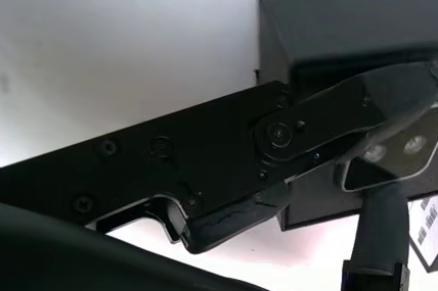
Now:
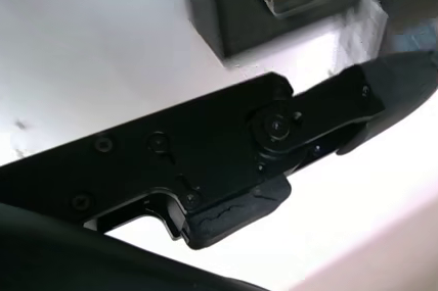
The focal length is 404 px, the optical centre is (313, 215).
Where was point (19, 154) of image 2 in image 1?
hidden
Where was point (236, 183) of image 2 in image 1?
on the gripper
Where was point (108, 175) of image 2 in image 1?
on the gripper
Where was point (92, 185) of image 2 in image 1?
on the gripper
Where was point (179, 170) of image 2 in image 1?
on the gripper
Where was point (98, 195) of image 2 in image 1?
on the gripper
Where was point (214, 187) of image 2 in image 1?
on the gripper
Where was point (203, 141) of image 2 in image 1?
on the gripper
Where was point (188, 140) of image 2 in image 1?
on the gripper
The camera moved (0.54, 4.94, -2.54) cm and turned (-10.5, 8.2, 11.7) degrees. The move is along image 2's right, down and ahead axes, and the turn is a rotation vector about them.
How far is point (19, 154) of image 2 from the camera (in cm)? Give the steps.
Same point in image 1: hidden, so can't triangulate
Depth by eye ≈ 21.8 cm
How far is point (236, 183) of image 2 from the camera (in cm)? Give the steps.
Same point in image 1: it moves with the camera, so can't triangulate
Depth by eye ≈ 8.1 cm
